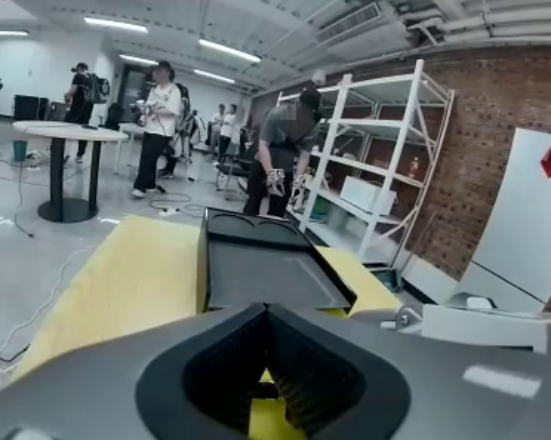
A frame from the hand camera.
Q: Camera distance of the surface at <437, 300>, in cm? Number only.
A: 503.2
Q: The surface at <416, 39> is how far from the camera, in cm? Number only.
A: 482.9
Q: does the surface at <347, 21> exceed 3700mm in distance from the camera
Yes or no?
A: yes
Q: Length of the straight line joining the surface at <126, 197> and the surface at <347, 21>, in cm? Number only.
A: 898.6
